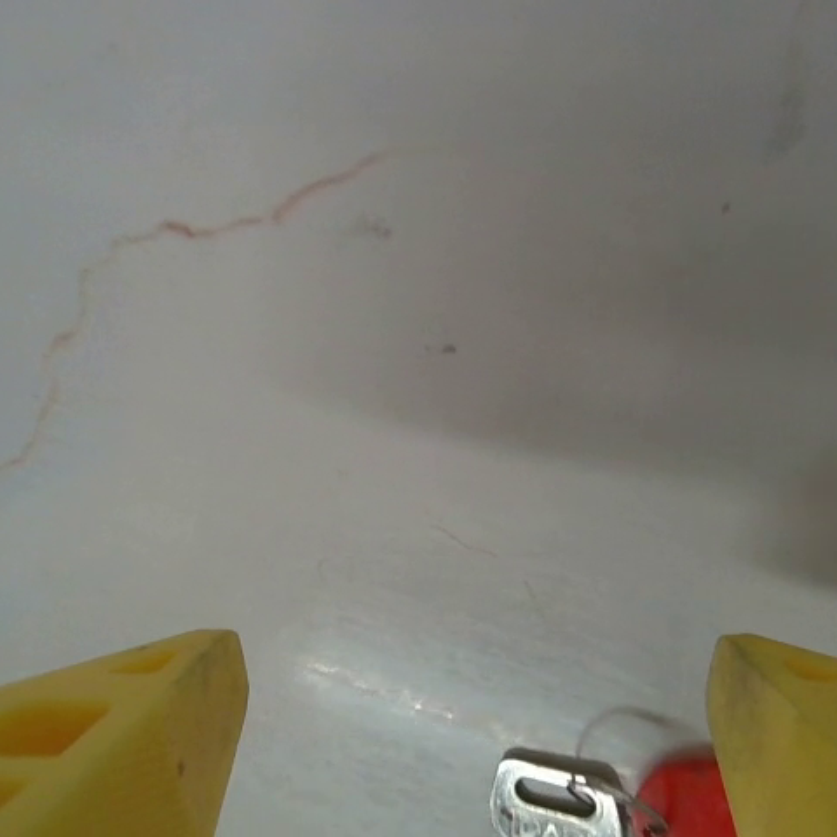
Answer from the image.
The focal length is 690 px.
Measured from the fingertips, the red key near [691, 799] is 2 inches away.
